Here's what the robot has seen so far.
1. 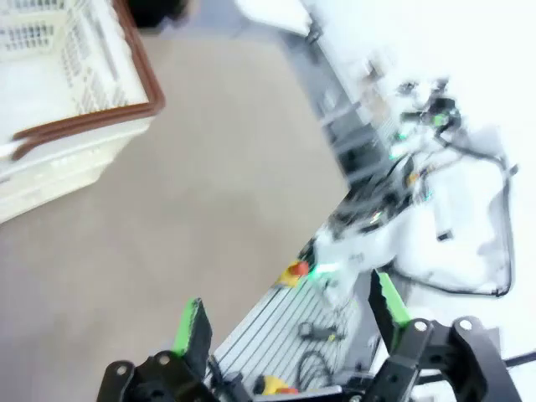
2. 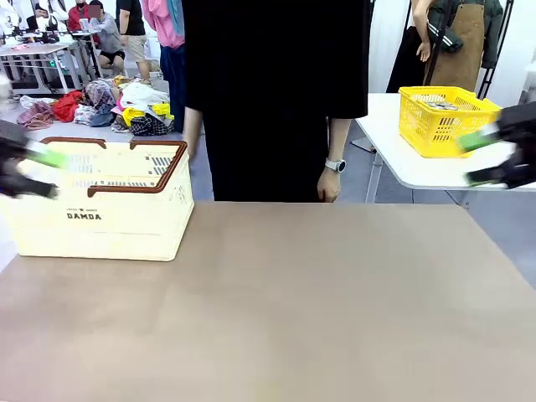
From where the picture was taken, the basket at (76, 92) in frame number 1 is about 0.349 m away.
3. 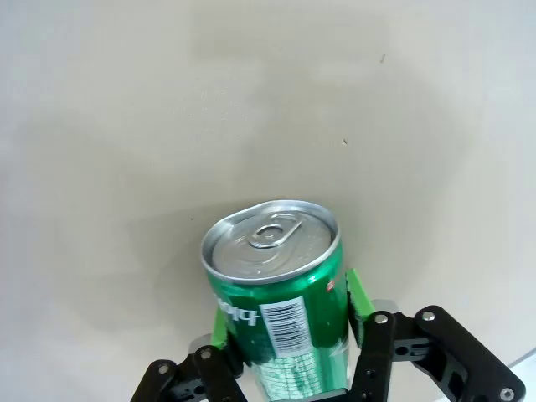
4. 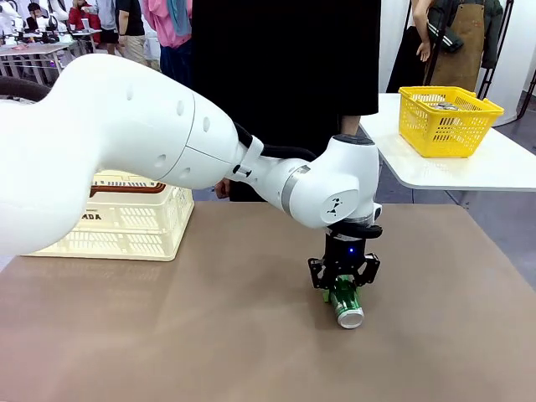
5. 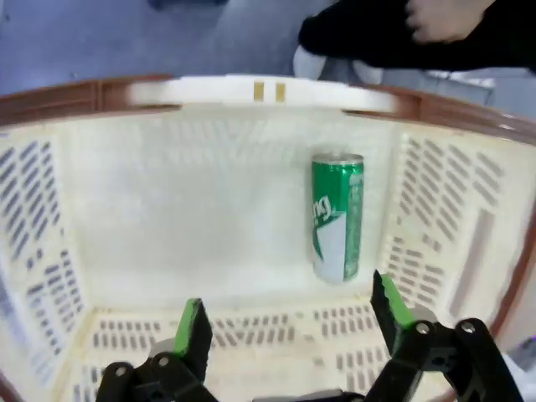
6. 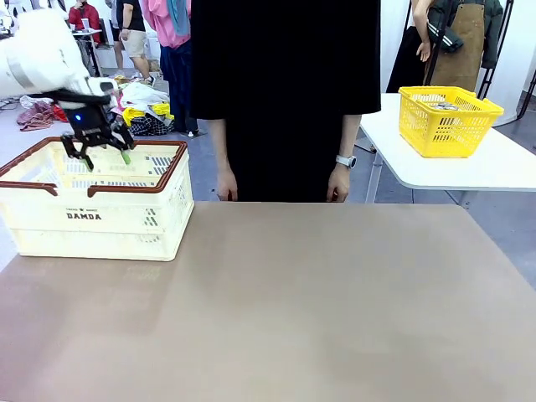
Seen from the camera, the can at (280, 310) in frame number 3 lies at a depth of 0.094 m.
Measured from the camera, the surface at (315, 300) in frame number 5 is 0.371 m away.
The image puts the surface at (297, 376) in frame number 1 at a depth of 0.787 m.
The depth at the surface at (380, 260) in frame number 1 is 0.885 m.
